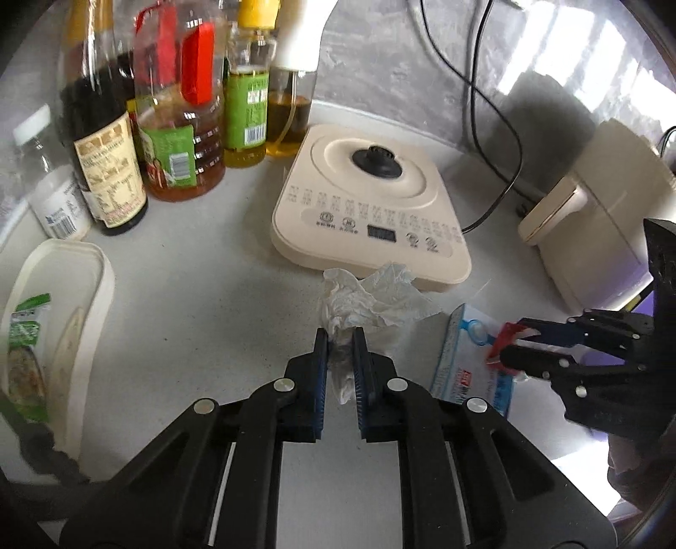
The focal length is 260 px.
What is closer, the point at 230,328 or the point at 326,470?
the point at 326,470

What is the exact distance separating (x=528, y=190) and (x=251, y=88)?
43.6cm

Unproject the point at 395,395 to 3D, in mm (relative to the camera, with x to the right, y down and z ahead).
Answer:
(18, 38, 72)

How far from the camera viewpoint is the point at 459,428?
0.200 ft

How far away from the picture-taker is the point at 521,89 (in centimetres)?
22.1

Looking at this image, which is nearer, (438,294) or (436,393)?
(436,393)

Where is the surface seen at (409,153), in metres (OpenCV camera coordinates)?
(0.092, -0.150, 0.299)

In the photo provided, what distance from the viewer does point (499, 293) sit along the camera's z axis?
23.3cm

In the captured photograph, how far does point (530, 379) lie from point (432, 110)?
1.111 feet

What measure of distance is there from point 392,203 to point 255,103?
162 mm

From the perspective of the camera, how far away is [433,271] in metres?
0.19

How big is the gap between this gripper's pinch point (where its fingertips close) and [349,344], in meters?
0.02

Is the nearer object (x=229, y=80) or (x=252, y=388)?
(x=252, y=388)

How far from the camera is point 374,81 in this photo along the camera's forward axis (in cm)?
26.2

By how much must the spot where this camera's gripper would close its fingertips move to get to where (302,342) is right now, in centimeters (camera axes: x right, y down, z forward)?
(-2.2, 1.1, 3.2)

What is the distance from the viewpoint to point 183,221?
0.641 ft

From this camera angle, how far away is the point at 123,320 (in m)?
0.13

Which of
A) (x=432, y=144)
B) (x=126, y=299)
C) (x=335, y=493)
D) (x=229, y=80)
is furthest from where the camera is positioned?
(x=432, y=144)

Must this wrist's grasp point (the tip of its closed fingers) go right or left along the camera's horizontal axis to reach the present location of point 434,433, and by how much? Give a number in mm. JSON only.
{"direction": "right", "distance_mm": 25}

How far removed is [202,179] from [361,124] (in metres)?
0.21

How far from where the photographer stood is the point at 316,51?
196 millimetres

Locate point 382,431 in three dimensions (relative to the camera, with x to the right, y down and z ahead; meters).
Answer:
(0.013, 0.046, 0.064)

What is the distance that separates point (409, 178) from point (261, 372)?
0.770 ft

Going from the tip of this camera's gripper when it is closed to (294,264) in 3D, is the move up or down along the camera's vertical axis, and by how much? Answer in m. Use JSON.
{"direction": "up", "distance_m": 0.040}

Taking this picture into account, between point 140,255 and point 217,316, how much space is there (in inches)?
3.58

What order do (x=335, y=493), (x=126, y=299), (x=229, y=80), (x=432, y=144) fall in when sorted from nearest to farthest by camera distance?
1. (x=335, y=493)
2. (x=126, y=299)
3. (x=229, y=80)
4. (x=432, y=144)

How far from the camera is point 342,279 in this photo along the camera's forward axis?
13.6 cm
